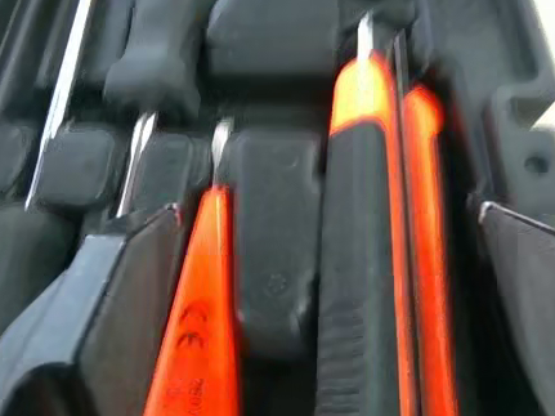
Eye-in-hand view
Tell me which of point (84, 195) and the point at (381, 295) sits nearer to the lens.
the point at (381, 295)
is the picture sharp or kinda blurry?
it's fairly soft and blurry, with little fine detail.
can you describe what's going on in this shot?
it's a close-up of a black molded tool case with orange and black tools sitting in its slots. a few thin metal shafts show toward the upper left, and dark gripper fingers come in from the left and right edges.
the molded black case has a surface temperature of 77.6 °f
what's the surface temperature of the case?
77.6 °f
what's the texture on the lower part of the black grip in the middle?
a row of small ridges
